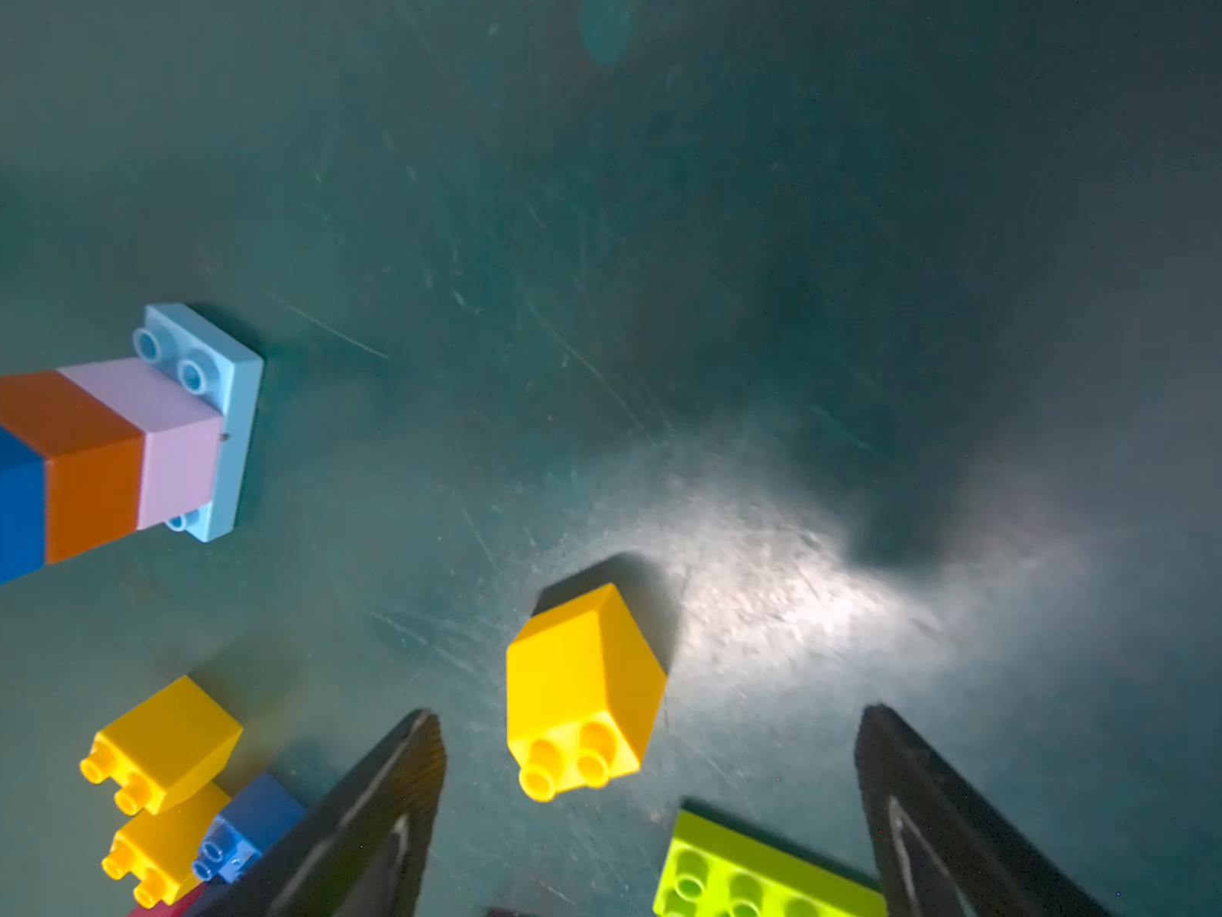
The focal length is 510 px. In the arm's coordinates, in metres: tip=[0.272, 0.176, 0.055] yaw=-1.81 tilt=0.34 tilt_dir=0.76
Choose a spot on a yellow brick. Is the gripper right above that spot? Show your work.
Yellow brick: pixel (583, 690)
Spot straight below the gripper: (683, 610)
Offset right in the image ≈ -0.018 m
Offset up in the image ≈ -0.007 m
Image right, in the arm's axes = (cos(yaw), sin(yaw)) = (cos(-1.81), sin(-1.81)) = (-0.237, -0.972)
Image up, in the arm's axes = (-sin(yaw), cos(yaw)) = (0.972, -0.237)
Move = offset right · image right + offset up · image up = -0.018 · (-0.237, -0.972) + (-0.007) · (0.972, -0.237) = (-0.003, 0.019) m
New position = tip + move = (0.272, 0.176) + (-0.003, 0.019) = (0.269, 0.195) m
Length of the move = √((-0.003)² + 0.019²) = 0.019 m
Lined up (within 0.02 m)? 0.019 < 0.02, so yes
